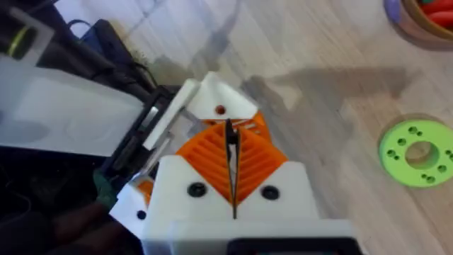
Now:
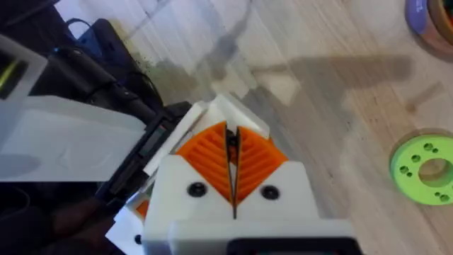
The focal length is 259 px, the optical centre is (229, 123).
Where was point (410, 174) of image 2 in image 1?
[397, 157]
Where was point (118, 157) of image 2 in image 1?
[118, 133]
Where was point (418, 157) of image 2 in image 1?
[404, 141]
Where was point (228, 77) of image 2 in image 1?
[221, 69]
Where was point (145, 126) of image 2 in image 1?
[143, 103]
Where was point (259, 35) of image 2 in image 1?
[250, 30]
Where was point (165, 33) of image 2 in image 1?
[162, 31]
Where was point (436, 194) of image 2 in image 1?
[422, 176]
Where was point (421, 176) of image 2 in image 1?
[407, 158]
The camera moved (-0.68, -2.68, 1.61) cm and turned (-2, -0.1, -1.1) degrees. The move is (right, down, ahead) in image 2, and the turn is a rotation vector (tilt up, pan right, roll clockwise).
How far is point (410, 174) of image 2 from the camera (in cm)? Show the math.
Same point in image 1: (397, 157)
Lens distortion: small
Without the rotation = (397, 157) rotated by (2, 0.1, 1.1) degrees = (396, 151)
Disparity in y = 151 - 174 = -23 px
Pixels from centre = 151 - 123 = 28 px
Depth = (focal length · move down - pixels from centre · move ahead) / disparity = (259 · (-2.68) - 28 · 1.61) / (-23) = (-694.12 - 45.08) / (-23) = -739.2 / (-23) = 32.1 cm
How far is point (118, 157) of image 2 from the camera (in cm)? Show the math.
Same point in image 1: (118, 133)
Lens distortion: small
Without the rotation = (118, 133) rotated by (2, 0.1, 1.1) degrees = (119, 122)
Disparity in y = 122 - 157 = -35 px
Pixels from centre = 122 - 123 = -1 px
Depth = (focal length · move down - pixels from centre · move ahead) / disparity = (259 · (-2.68) - (-1) · 1.61) / (-35) = (-694.12 - (-1.61)) / (-35) = -692.51 / (-35) = 19.8 cm
